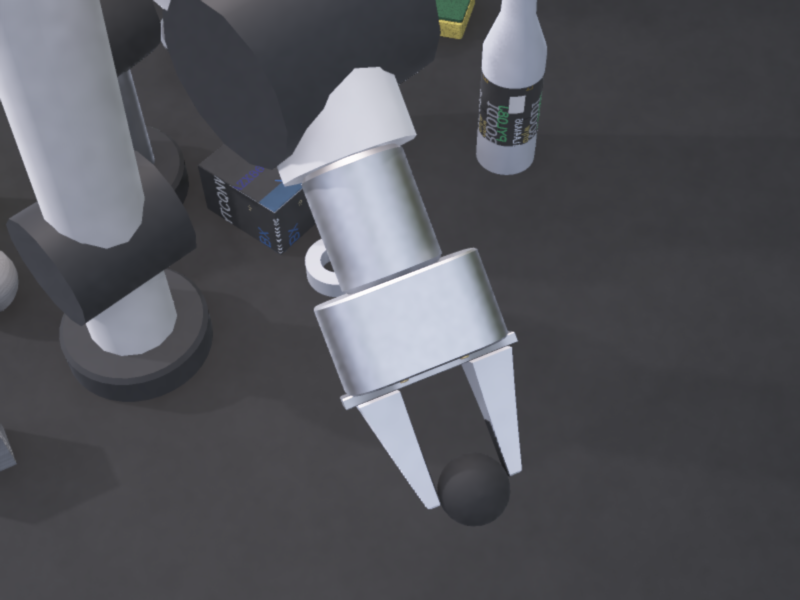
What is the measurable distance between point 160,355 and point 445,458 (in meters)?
0.259

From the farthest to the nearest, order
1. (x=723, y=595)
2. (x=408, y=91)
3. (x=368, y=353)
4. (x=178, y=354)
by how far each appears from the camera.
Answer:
(x=408, y=91), (x=178, y=354), (x=723, y=595), (x=368, y=353)

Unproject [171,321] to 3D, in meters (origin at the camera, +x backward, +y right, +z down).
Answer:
(-0.918, -0.198, 0.019)

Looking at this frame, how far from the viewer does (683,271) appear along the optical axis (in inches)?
39.48

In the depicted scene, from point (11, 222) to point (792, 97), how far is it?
2.668ft

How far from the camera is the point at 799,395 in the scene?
3.012 ft

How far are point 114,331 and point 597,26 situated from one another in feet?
2.203

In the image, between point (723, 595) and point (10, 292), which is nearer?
point (723, 595)

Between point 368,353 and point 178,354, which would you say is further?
point 178,354

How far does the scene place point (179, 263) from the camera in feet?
3.332

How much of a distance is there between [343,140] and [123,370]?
44.7cm

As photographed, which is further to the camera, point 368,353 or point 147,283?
point 147,283

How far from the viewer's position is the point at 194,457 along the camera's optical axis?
2.913ft

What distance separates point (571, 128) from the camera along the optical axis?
1.122 m

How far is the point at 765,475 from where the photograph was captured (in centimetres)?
87.2

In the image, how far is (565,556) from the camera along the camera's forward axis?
0.831 meters

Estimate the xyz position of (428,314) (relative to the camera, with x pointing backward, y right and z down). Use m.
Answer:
(-0.543, 0.015, 0.007)

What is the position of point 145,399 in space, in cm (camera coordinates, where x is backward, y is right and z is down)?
(-91.7, -22.0, 8.6)

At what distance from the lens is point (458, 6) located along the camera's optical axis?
1.202m

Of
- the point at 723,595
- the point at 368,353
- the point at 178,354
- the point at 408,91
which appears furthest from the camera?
the point at 408,91

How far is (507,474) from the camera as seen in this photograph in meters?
0.578

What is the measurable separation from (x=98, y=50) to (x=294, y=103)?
20.9cm

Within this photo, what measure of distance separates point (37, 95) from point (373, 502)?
1.343 feet
